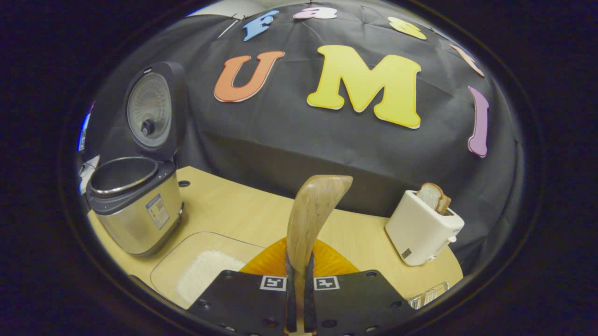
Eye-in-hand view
[INFO] closer: the spot at [412, 110] or the spot at [395, 204]: spot at [412, 110]
[INFO] camera-to-spot at [377, 165] distance (mm): 417
[INFO] straight-line distance the spot at [412, 110] to the spot at [338, 77] (mm): 264
[INFO] the spot at [393, 180] depth (from camera) (mm): 413
[INFO] range to the spot at [189, 192] (mm): 421
[INFO] the spot at [377, 165] / the spot at [382, 105] distance (mm): 214
[INFO] measured depth of the spot at [338, 77] (mm): 378
[INFO] the spot at [382, 105] distance from lens (mm): 355
